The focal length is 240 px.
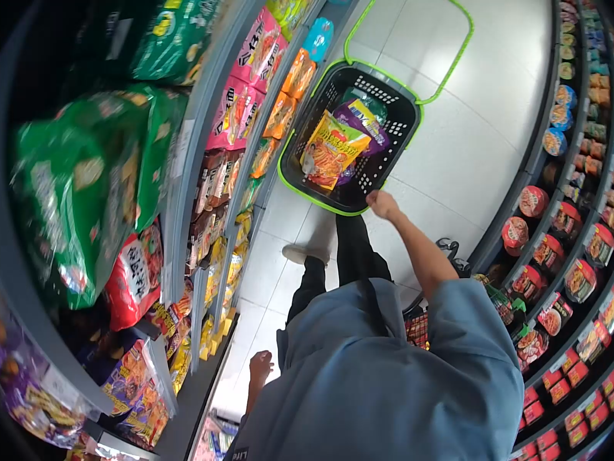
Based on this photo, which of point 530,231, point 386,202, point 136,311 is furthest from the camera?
point 530,231

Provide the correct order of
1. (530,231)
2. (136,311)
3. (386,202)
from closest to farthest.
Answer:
(136,311)
(386,202)
(530,231)

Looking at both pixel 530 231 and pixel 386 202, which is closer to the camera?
pixel 386 202

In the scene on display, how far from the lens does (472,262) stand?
1.260 meters

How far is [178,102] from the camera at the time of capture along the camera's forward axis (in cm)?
25.6

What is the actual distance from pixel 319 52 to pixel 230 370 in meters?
2.782

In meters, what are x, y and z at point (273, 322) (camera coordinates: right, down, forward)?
(-0.273, 0.729, 1.760)

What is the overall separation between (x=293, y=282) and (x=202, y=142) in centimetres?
128.5

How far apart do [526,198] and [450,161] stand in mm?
588

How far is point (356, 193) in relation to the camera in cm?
90.4

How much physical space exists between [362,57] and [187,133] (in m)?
1.092

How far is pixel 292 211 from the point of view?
1326mm

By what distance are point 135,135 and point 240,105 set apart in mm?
364

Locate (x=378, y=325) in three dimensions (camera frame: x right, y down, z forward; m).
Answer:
(0.150, 0.200, 0.452)

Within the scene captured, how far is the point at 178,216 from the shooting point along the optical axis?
402 millimetres

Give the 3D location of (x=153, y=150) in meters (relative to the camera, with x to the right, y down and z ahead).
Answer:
(-0.192, -0.099, 0.235)

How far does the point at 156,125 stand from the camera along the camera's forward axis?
8.52 inches

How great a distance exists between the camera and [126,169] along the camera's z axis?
0.187m

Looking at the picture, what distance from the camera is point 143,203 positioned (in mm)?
264

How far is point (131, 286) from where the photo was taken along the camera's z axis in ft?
1.101

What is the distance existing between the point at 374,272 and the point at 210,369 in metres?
1.267

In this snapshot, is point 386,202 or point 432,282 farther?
point 386,202
